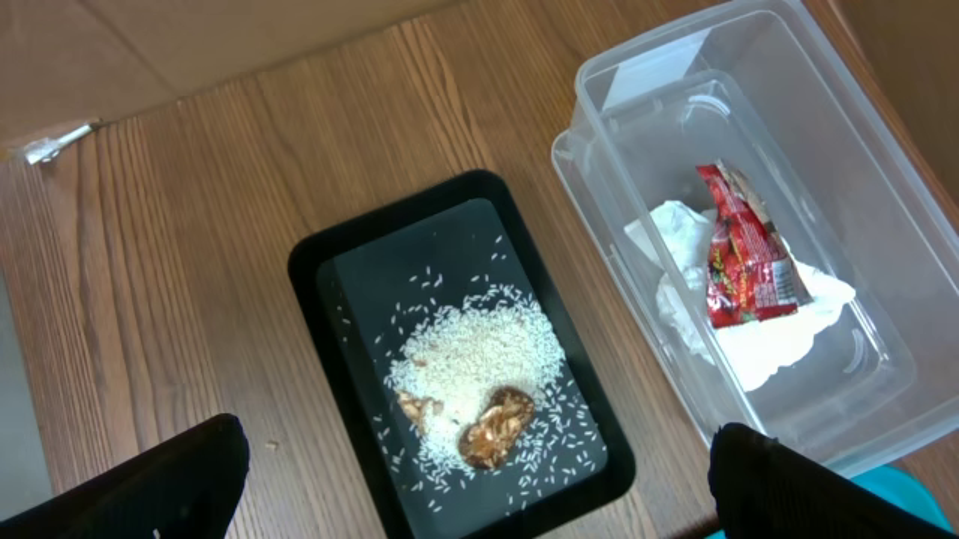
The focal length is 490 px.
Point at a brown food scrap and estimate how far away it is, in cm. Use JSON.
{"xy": [487, 440], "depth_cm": 38.0}
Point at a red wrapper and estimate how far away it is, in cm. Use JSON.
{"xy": [754, 286], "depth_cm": 35.9}
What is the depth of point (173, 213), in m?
0.424
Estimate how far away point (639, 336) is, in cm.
41.0
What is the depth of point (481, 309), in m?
0.410
